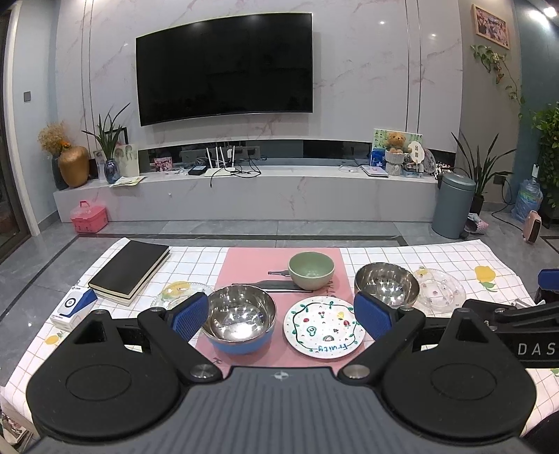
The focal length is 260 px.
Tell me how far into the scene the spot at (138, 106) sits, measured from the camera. 148 centimetres.
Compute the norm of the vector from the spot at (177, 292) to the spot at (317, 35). 167 centimetres.
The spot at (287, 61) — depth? 134 centimetres.
